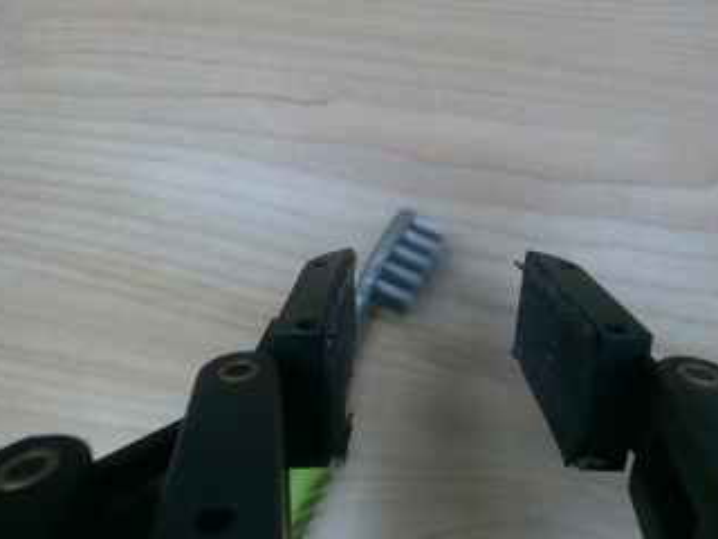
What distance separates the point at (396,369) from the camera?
14.0 centimeters
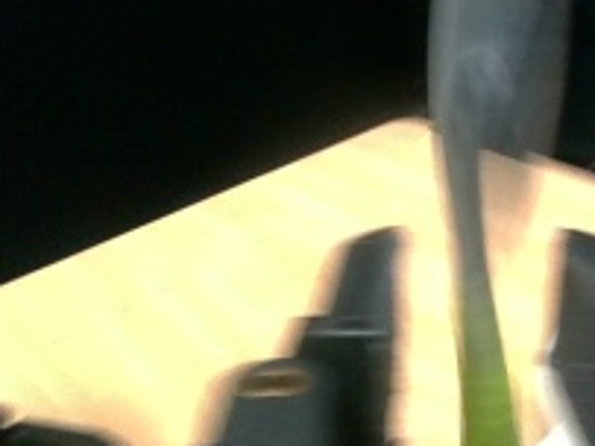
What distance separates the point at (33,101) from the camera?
98.1 centimeters
